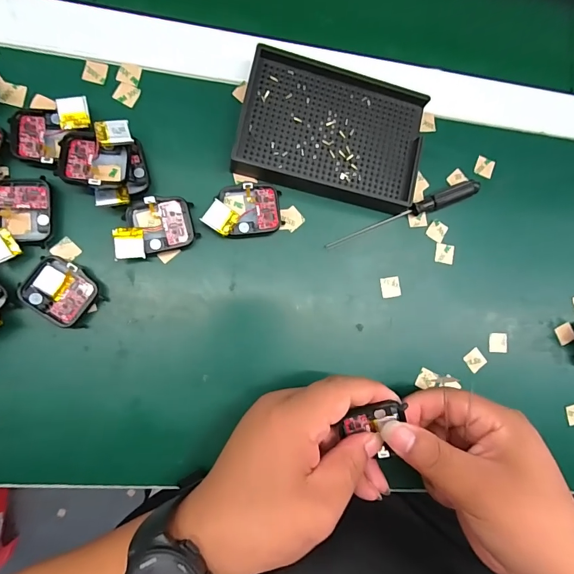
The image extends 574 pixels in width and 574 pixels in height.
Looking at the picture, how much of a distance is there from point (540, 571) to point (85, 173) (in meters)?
0.36

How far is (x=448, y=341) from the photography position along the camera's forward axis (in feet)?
0.99

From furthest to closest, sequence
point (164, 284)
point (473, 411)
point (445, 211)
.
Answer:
1. point (445, 211)
2. point (164, 284)
3. point (473, 411)

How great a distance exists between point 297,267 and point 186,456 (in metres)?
0.15

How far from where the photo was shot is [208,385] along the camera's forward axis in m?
0.27

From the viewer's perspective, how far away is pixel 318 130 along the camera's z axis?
283 mm

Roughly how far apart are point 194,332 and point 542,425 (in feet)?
0.93

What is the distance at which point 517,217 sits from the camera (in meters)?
0.32

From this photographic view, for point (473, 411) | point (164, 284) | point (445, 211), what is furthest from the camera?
point (445, 211)

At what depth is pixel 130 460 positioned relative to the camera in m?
0.26

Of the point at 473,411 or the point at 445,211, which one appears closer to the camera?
the point at 473,411

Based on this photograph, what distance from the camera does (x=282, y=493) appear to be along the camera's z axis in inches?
7.66

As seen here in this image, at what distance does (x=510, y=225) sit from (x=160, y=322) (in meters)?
0.29

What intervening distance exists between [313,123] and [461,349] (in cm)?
21.1

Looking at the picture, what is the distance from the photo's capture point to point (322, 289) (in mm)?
291

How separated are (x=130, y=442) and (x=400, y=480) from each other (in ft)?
0.62

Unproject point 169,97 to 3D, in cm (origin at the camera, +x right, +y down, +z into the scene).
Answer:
(-8.8, -14.3, 28.5)

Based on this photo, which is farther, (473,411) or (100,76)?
(100,76)

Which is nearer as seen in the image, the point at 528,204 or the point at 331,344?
the point at 331,344

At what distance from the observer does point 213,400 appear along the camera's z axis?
0.27 meters

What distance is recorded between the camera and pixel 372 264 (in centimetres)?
29.7

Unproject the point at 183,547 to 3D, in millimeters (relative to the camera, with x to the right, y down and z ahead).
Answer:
(-52, 132, 191)

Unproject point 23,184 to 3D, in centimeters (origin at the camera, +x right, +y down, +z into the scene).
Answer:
(-17.8, -6.9, 25.5)
